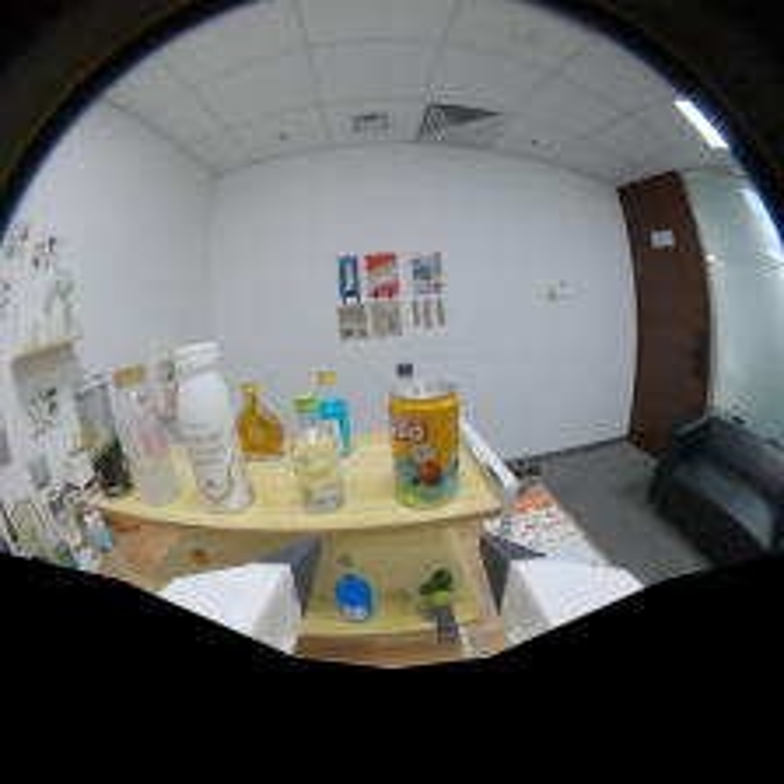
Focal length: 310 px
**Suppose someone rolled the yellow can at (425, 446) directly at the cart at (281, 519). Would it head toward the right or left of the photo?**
Left

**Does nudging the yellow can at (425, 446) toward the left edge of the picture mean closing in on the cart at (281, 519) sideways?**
Yes

